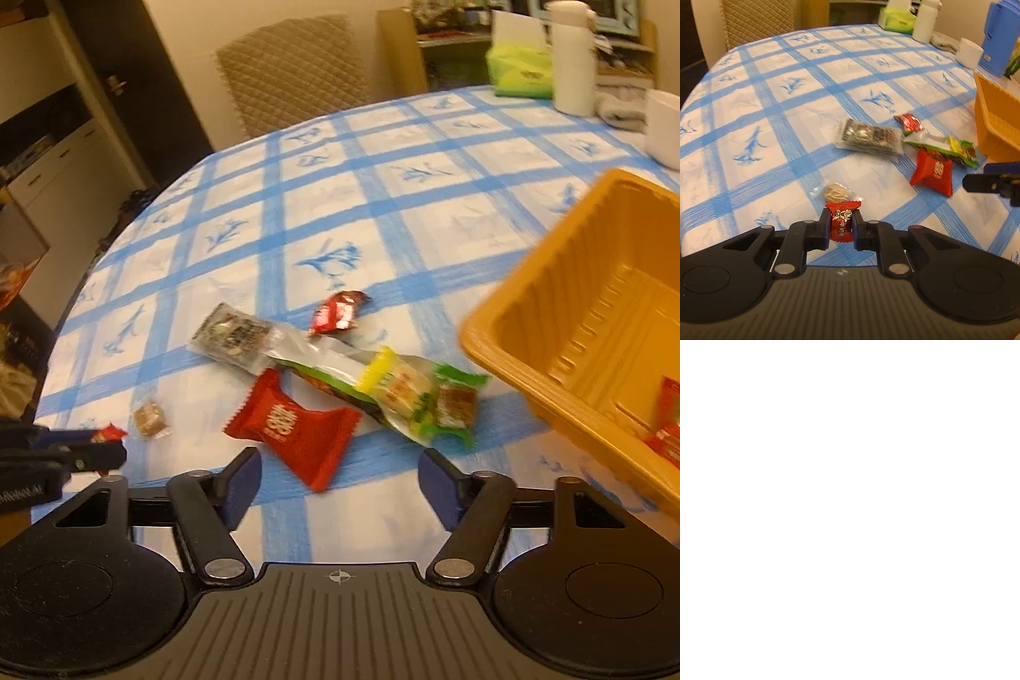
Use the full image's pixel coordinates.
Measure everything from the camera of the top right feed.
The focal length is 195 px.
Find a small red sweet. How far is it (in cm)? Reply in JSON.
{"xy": [843, 222], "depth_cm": 13.7}
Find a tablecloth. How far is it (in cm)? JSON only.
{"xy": [784, 110], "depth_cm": 28.7}
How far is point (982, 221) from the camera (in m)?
0.20
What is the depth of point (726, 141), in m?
0.25
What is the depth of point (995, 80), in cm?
47.9
